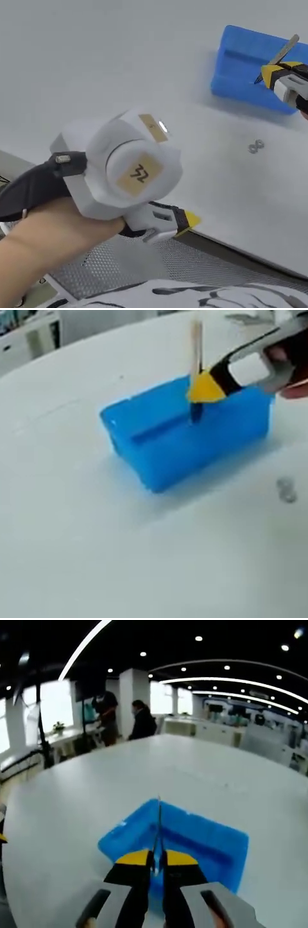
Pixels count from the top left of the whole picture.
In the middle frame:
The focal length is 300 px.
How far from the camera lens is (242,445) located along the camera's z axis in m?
0.319

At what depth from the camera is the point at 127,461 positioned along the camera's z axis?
33.2 centimetres

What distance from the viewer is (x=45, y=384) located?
687 millimetres

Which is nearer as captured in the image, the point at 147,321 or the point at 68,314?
the point at 147,321

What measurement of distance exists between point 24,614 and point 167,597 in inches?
5.31

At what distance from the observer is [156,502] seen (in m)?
0.287

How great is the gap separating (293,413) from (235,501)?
175mm

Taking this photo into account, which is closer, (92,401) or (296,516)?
(296,516)

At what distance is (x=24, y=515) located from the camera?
32.6 centimetres

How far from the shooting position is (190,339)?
0.718 meters

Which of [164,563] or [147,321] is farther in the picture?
[147,321]

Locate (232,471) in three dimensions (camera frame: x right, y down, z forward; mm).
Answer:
(79, 8, 296)

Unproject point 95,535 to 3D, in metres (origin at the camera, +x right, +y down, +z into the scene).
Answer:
(-0.058, 0.064, 0.275)

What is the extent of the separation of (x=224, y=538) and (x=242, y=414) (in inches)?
5.19

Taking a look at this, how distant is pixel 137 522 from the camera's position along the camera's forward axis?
273 mm

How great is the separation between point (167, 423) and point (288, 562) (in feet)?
0.786

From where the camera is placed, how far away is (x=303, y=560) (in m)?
0.197
